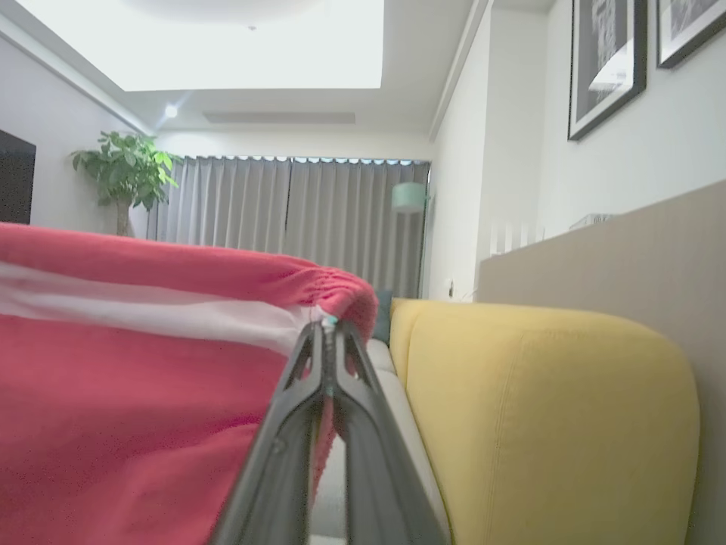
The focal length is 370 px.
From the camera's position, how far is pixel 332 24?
2.41 m

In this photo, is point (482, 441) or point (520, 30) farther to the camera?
point (520, 30)

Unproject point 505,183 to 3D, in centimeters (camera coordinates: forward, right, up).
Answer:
(194.0, 69.3, 43.2)

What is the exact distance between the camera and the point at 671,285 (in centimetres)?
66.3

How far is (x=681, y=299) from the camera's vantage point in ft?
2.09

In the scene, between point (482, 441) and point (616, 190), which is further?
point (616, 190)

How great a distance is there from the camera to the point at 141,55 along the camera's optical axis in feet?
8.76

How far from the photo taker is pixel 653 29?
118.6cm

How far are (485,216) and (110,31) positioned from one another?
2694 millimetres

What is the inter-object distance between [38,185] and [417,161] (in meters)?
3.31

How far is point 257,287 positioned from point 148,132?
15.450ft

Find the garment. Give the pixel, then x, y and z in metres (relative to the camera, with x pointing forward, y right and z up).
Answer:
(31, 378), at (0.116, -0.117, -0.037)

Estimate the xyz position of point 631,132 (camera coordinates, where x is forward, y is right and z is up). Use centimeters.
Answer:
(126.3, 83.9, 43.5)

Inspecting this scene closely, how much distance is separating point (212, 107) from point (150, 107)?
2.030 feet

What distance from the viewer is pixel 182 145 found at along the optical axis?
13.121 feet

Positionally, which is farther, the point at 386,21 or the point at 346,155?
the point at 346,155

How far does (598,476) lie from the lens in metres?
0.52

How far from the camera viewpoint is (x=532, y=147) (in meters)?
1.96
